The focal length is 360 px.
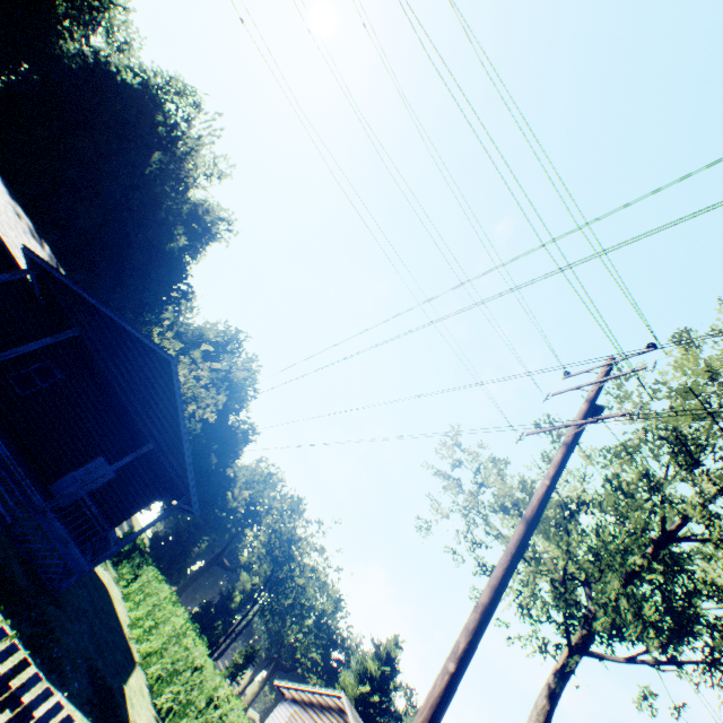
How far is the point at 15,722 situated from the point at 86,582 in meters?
18.4

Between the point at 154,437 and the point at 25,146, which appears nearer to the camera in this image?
the point at 154,437

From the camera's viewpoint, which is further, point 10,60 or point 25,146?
point 10,60

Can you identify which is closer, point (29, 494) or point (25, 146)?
point (29, 494)

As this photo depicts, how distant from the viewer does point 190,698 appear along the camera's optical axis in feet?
42.9

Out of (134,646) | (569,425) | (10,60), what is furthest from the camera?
(10,60)

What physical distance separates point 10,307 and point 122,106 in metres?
37.2

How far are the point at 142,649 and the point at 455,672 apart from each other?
69.3ft

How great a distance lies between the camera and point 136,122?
4081 centimetres

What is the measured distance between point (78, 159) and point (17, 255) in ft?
127

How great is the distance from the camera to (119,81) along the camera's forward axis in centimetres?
4175

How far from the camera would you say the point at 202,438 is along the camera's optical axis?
55250 millimetres

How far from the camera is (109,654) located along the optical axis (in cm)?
1305

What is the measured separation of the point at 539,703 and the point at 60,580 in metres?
16.7

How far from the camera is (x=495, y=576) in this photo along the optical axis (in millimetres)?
4738

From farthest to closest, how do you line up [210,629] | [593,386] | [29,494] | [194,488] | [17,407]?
[210,629], [17,407], [194,488], [29,494], [593,386]

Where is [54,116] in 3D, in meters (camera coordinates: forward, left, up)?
(37.34, 31.68, 25.27)

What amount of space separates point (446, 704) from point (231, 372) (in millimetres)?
75335

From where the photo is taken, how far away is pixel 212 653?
161 ft

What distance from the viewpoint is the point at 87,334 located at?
43.9 ft

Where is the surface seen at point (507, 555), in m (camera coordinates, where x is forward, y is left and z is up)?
(4.96, -2.01, -2.66)

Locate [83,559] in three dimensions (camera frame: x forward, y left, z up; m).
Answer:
(11.88, 9.15, -6.51)

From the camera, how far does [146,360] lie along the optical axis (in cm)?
1433
